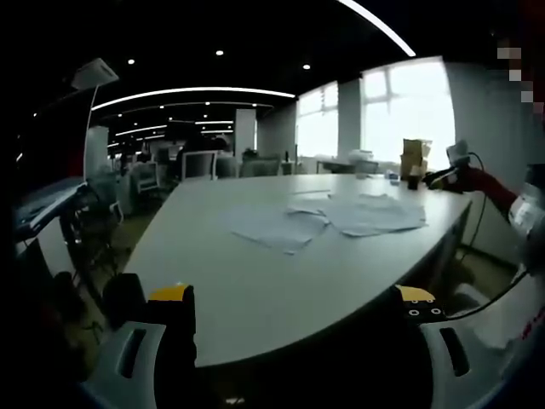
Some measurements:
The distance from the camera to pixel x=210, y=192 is 0.76m.
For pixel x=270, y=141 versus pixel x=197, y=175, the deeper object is pixel x=270, y=141.
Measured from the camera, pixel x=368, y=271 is 0.24m away.
